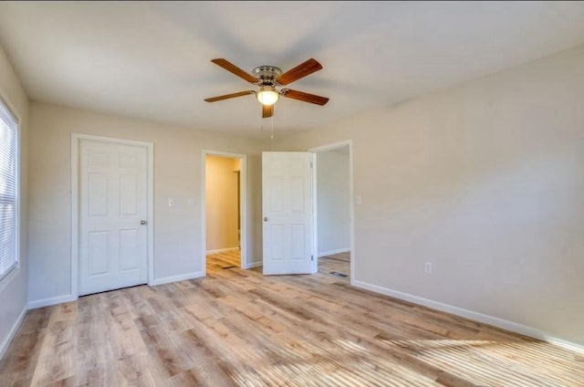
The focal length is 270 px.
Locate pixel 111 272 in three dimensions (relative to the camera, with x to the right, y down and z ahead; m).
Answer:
(-2.42, 1.06, 3.66)

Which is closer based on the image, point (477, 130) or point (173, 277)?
point (477, 130)

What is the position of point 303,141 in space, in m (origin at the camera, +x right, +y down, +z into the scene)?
(0.20, -0.88, 4.66)

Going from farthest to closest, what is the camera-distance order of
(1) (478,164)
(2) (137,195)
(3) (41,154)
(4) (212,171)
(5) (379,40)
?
(4) (212,171)
(2) (137,195)
(3) (41,154)
(1) (478,164)
(5) (379,40)

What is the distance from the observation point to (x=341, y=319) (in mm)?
2715

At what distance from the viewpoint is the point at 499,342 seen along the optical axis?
224cm

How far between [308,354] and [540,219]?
7.29 feet

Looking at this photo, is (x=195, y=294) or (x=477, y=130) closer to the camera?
(x=477, y=130)

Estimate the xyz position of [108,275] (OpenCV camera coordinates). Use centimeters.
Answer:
(-245, 109, 363)

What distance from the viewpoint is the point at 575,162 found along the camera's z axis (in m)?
2.14

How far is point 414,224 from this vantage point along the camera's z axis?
315 centimetres

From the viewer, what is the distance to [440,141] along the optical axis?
2.93 meters

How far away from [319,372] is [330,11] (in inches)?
93.9

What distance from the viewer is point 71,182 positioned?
3.34 m

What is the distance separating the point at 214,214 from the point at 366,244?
3825 mm

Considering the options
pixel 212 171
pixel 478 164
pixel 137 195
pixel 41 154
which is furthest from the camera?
pixel 212 171

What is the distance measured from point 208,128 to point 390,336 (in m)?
3.68

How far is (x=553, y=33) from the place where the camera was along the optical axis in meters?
1.95

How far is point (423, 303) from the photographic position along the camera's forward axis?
3.04 metres

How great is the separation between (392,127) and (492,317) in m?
2.23

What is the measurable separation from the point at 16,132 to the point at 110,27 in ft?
5.43

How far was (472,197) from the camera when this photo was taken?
2.69 m

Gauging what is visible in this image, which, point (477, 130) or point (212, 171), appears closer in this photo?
point (477, 130)
